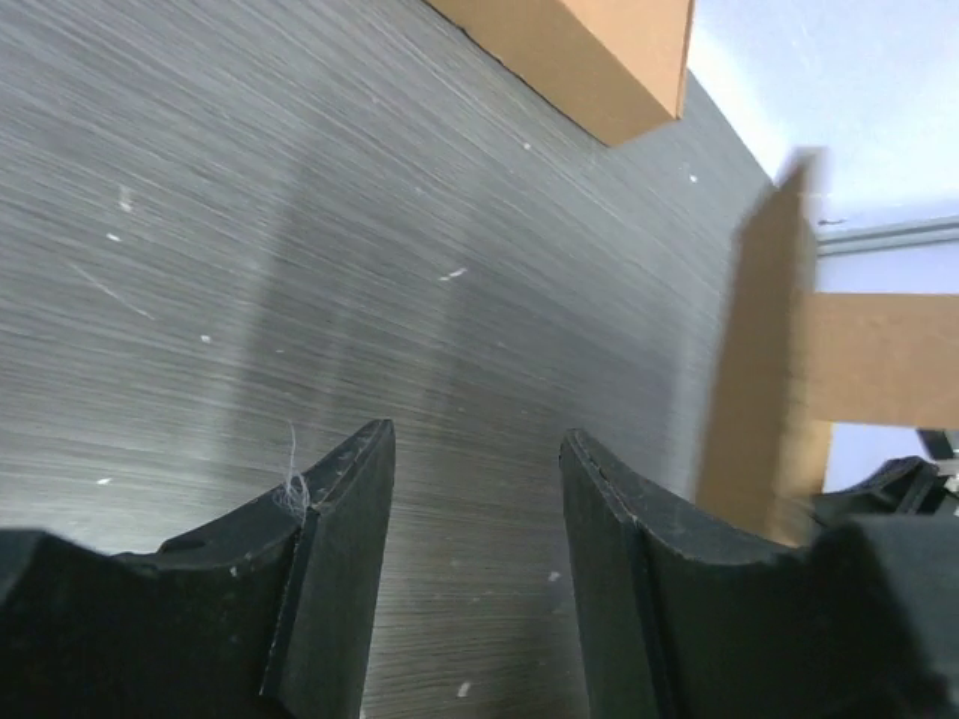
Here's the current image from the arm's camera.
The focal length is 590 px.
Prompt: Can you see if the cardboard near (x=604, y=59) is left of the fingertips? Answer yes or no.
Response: no

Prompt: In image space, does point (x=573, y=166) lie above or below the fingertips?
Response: above

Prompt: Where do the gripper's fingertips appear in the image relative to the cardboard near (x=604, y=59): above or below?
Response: below

